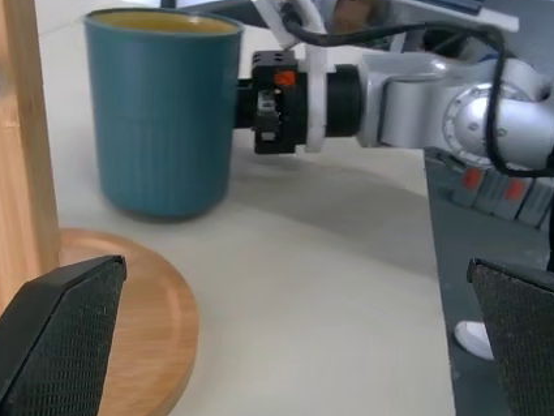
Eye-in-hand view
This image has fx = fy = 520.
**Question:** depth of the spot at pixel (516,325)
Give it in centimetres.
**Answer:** 8.7 centimetres, roughly.

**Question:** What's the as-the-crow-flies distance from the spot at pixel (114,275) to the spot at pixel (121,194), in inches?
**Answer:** They're about 8.3 inches apart.

